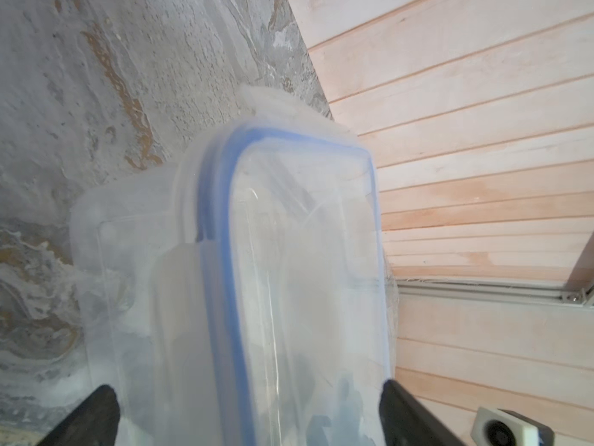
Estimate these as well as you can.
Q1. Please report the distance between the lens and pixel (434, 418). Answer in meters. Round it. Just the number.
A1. 0.08

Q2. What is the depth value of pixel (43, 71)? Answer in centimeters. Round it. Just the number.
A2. 9

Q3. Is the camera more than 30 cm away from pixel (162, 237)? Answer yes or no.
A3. No.

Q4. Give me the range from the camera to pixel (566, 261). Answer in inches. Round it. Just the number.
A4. 27

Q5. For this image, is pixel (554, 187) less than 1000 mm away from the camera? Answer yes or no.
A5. Yes.

